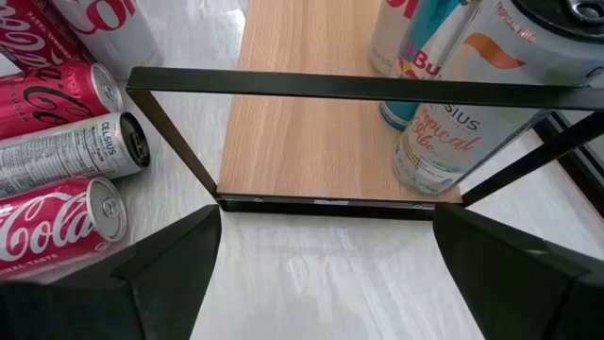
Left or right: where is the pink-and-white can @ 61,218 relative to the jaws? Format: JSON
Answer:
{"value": "left"}
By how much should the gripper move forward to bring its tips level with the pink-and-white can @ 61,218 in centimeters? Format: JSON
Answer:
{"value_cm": 9.5}
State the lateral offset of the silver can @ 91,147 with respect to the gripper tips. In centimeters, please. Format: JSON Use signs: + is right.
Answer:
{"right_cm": -18.4}
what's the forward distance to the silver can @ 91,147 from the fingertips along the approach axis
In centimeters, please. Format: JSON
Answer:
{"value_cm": 14.8}
